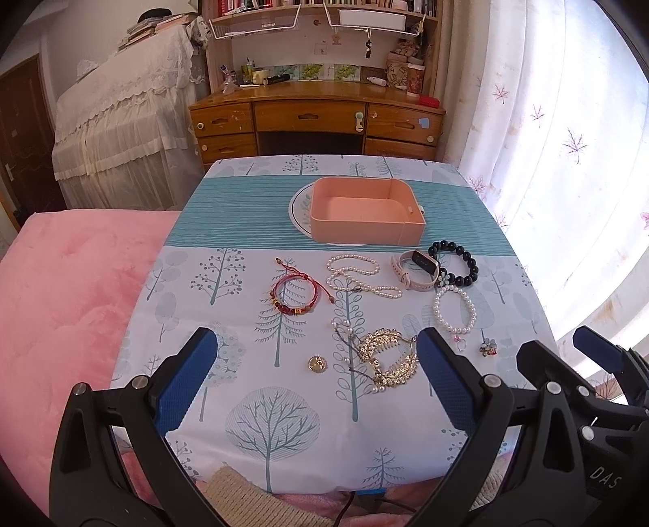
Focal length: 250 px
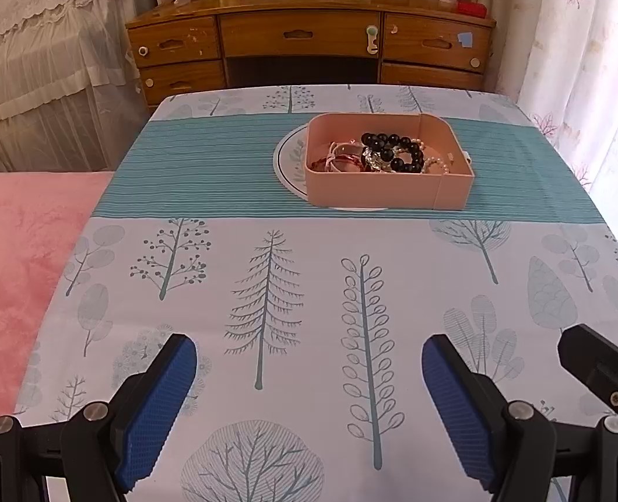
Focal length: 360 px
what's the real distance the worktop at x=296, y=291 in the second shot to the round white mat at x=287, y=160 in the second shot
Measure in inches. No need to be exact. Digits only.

8

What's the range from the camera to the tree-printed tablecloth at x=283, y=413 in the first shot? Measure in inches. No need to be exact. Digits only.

9

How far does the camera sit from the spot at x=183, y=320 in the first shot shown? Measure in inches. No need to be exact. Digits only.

12

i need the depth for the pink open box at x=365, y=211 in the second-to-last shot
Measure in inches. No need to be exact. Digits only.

18

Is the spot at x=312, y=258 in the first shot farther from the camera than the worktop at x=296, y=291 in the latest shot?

yes

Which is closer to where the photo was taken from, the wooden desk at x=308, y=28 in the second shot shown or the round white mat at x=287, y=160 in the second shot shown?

round white mat

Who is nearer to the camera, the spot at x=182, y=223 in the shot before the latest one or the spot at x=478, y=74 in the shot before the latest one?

spot at x=182, y=223 in the shot before the latest one

